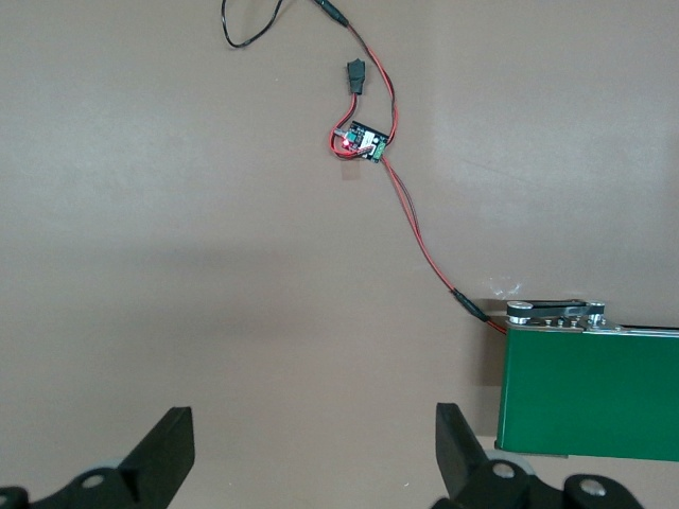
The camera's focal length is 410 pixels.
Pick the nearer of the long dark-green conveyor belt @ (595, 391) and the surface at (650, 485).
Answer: That's the long dark-green conveyor belt @ (595, 391).
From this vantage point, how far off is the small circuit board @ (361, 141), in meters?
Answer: The depth is 0.496 m.
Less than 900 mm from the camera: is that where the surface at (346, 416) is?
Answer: yes
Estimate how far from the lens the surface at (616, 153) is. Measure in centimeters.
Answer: Around 49.3 cm.
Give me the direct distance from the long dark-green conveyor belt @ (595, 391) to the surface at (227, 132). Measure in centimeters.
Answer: ~53.5 cm
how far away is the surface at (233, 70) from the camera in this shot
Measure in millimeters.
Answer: Its depth is about 501 mm.
